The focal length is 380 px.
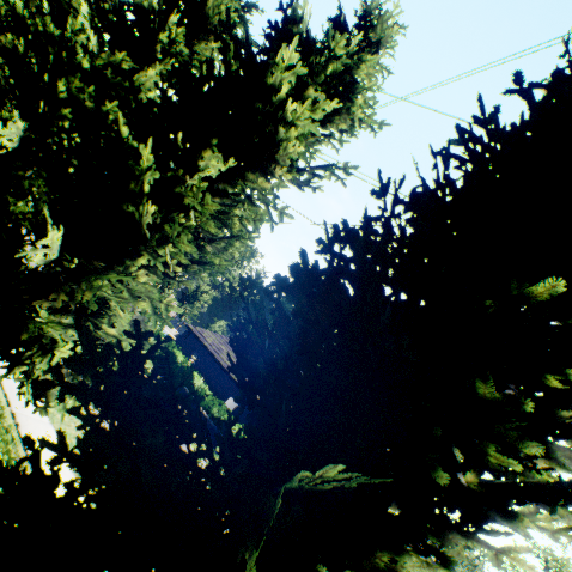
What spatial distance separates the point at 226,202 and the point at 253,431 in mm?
4381

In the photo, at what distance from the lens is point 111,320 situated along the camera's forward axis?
21.4 ft

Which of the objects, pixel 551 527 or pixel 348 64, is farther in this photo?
pixel 348 64

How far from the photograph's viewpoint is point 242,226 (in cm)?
778

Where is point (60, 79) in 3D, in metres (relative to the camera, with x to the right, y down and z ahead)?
(-5.40, -4.90, 9.20)

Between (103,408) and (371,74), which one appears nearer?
(103,408)

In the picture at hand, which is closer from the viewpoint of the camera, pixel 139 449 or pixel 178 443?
pixel 139 449

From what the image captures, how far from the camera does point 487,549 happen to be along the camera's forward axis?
3.57m

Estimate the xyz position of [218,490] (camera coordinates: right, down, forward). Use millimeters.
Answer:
(-561, 1677, 3019)

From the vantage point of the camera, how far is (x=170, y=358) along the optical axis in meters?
2.31

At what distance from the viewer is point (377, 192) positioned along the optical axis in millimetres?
4646

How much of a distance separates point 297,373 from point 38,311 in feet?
13.7

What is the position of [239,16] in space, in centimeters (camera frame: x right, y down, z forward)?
(-144, -812, 1206)

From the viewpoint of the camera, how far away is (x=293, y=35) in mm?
7503

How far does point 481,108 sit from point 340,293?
2868mm

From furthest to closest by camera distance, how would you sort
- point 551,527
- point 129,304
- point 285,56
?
point 129,304 → point 285,56 → point 551,527

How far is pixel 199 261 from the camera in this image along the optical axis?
24.4 ft

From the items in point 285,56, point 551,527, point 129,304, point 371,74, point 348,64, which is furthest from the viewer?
point 371,74

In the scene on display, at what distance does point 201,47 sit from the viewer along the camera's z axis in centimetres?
1143

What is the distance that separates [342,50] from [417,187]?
3262 millimetres

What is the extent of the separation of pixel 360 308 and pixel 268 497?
175 cm

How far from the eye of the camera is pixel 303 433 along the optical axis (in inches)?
128

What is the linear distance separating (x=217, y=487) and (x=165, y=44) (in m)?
11.0
